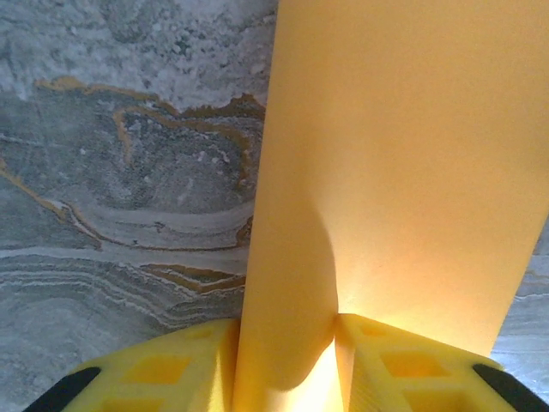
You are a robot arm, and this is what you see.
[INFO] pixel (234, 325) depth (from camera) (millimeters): 87
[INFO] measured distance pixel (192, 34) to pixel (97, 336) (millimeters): 74
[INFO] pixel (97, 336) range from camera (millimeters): 84
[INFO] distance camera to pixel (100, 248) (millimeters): 76
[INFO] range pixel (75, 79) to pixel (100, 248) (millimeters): 36
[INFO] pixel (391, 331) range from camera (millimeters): 77
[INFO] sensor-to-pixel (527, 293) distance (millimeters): 110
